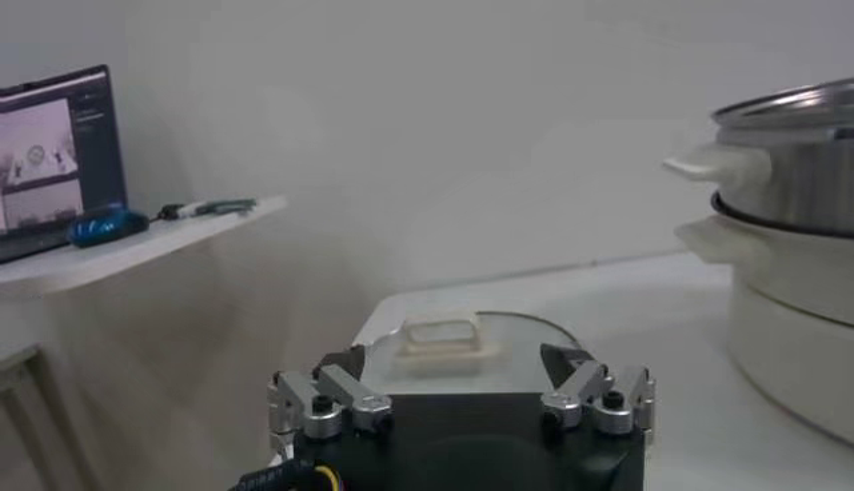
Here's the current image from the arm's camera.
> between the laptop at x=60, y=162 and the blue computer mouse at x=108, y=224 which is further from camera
It would be the laptop.
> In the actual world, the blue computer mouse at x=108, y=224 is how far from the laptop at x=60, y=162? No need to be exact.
Roughly 312 mm in a straight line.
